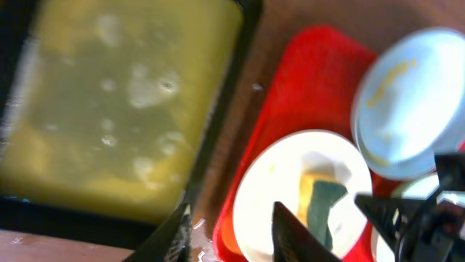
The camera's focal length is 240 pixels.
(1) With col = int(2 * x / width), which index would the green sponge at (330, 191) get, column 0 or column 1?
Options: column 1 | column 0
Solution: column 1
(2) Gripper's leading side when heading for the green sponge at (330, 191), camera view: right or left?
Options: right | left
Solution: right
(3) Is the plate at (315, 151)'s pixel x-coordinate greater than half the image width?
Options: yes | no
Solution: yes
